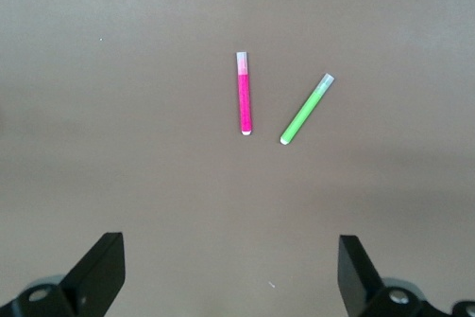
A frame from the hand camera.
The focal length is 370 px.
Left or right: which way must the jaws travel to line up with the green pen at (x=310, y=104)?

Right

fingertips to the magenta-pink pen at (x=241, y=57) under 29 centimetres? Reply YES or NO.

NO

By how much should the gripper move forward to bring its tips level with the green pen at (x=310, y=104)? Round it. Say it as you would aloud.

Forty-two centimetres

